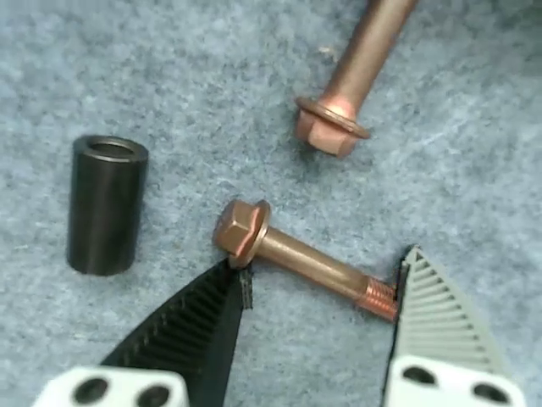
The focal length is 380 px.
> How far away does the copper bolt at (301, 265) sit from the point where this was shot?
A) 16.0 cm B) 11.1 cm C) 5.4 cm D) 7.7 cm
B
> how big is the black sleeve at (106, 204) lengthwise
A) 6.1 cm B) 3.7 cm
B
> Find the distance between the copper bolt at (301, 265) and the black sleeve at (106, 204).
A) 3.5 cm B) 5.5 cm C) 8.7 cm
B
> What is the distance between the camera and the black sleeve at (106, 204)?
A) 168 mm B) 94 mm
B
